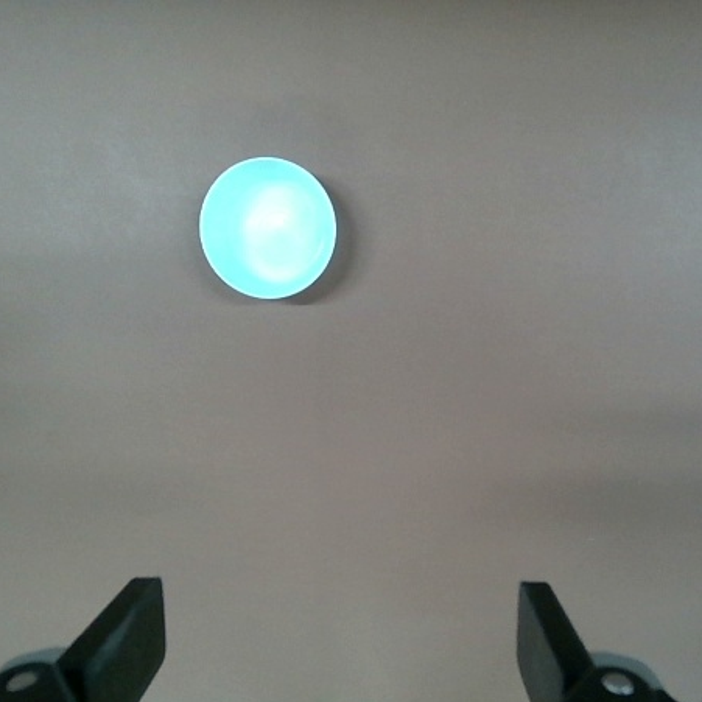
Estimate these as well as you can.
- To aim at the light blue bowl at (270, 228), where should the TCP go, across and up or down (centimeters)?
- left 9.3 cm, then up 15.0 cm
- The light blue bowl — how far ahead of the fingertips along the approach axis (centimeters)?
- 41.2 cm
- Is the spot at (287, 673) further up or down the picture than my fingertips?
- down
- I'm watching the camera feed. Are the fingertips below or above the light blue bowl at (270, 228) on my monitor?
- below
